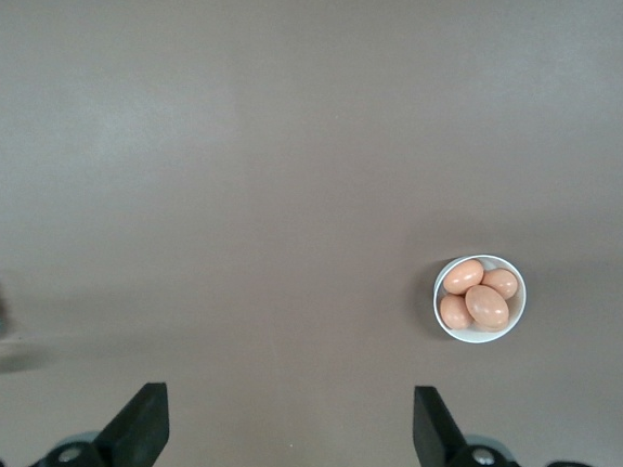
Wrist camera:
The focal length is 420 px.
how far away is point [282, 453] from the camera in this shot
62.9 cm

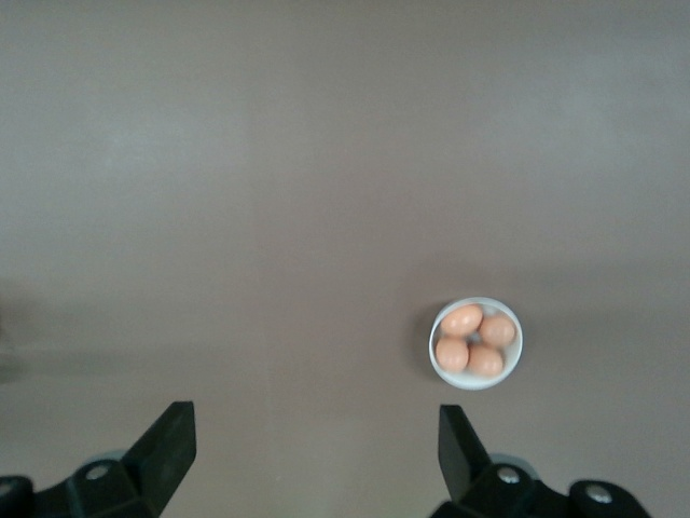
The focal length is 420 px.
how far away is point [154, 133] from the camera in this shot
53.5 cm

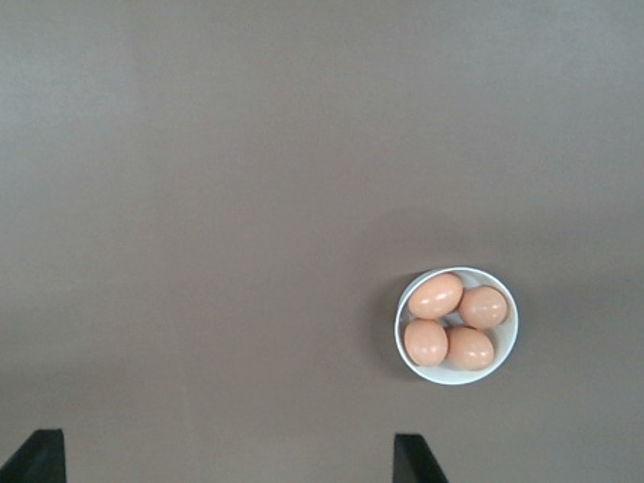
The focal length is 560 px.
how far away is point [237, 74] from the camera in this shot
53.3 cm

